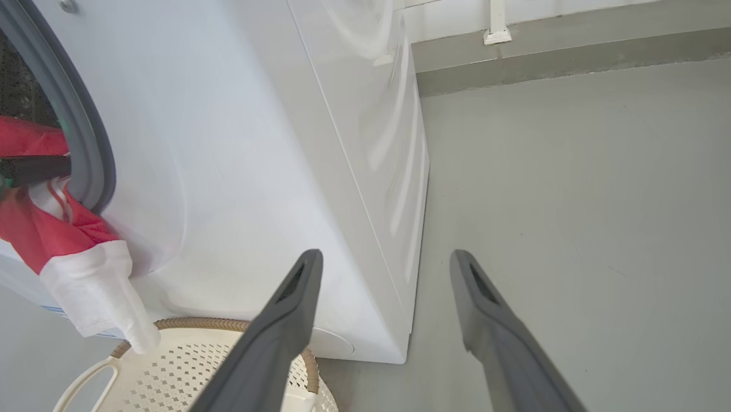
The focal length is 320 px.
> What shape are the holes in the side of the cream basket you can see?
Small and rounded
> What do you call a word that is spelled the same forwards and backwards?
A palindrome
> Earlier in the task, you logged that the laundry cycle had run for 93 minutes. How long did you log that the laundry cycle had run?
93 minutes
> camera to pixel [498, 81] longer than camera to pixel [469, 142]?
yes
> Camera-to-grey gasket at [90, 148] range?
24.6 centimeters
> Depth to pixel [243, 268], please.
29.5 centimeters
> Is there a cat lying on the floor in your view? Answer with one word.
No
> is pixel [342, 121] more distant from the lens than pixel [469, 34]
no
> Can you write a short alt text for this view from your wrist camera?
A gripper reaches over a grey floor beside a white laundry machine with red and white fabric hanging from its opening above a cream basket.
